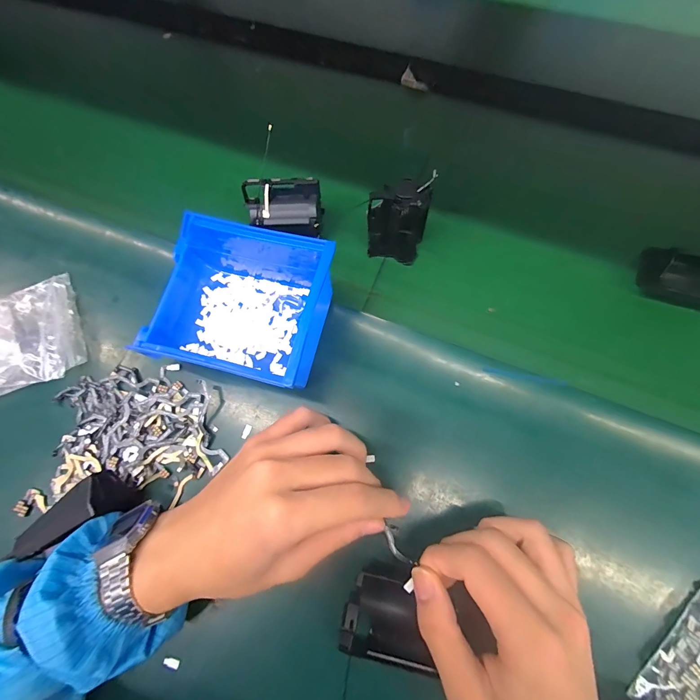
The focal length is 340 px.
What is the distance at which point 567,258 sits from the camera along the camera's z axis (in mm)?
338

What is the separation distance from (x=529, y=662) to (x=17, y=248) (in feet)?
1.70

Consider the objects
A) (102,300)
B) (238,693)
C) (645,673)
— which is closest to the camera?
(645,673)

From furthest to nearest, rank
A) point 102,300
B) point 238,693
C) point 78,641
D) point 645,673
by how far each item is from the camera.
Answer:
point 102,300, point 238,693, point 645,673, point 78,641

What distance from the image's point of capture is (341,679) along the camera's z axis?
25.2 cm

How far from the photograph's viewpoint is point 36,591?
18.2 cm

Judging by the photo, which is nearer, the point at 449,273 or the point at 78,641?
the point at 78,641

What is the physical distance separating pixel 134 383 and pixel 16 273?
0.18 m

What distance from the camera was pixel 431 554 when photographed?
0.651 ft

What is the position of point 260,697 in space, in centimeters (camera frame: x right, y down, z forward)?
(-6.6, 25.9, 25.2)

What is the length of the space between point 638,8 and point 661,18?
0.04 metres

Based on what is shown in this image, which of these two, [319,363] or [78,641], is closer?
[78,641]

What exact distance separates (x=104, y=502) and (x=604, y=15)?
3.321 feet

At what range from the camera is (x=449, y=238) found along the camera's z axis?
0.33 metres

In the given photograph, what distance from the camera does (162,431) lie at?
27.8cm

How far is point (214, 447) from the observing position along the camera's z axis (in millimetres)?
277

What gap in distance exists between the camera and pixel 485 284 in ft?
1.12

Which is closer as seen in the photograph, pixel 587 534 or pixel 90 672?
pixel 90 672

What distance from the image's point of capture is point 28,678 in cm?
18.4

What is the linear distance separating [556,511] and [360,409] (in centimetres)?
16.1

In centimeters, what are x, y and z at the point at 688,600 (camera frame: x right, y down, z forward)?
(22.4, 16.6, 22.5)

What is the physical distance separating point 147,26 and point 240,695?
2.468ft

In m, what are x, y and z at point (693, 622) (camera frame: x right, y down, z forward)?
(0.220, 0.175, 0.217)
